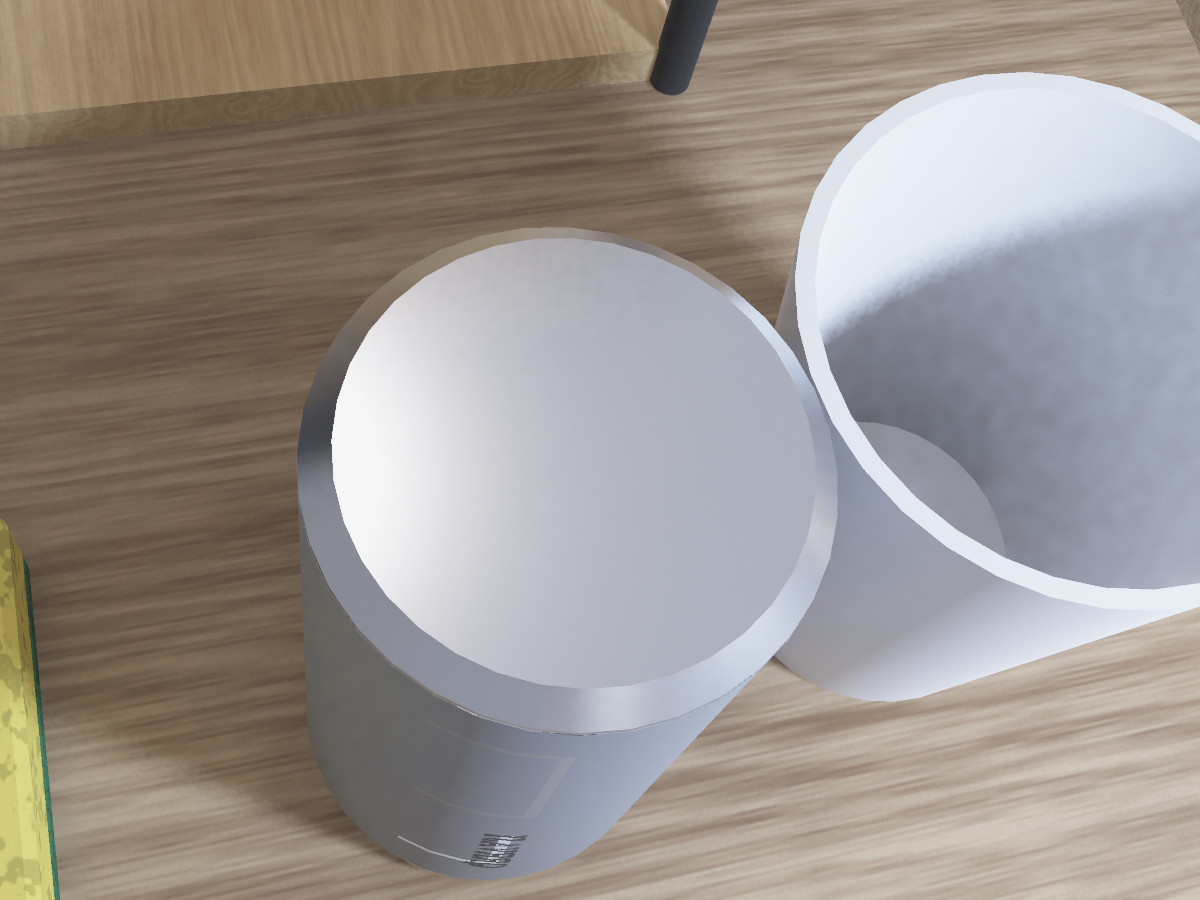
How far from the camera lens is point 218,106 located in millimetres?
330

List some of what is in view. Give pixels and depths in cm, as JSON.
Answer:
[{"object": "cup", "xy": [1001, 380], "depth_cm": 30.6}]

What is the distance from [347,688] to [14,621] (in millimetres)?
91

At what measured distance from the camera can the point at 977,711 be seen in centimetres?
31.1

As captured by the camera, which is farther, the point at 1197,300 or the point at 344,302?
the point at 344,302

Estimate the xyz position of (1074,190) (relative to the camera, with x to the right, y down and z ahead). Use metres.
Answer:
(0.080, -0.044, 0.264)

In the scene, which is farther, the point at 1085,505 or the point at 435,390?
the point at 1085,505

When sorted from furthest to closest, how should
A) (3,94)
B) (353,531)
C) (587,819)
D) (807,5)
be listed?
(807,5) → (3,94) → (587,819) → (353,531)

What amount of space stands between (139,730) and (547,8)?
0.177 meters

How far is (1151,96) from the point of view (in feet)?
1.254

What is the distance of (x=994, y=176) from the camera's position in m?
0.263

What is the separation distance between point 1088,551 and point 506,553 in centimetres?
15.1

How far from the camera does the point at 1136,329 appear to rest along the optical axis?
10.86 inches

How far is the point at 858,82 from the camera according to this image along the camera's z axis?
36.9cm

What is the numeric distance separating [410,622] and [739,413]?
0.048 metres

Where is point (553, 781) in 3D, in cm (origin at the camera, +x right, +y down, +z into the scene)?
(-0.6, 4.2, 20.0)

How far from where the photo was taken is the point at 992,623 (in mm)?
230

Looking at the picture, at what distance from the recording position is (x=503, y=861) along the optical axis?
0.260 m
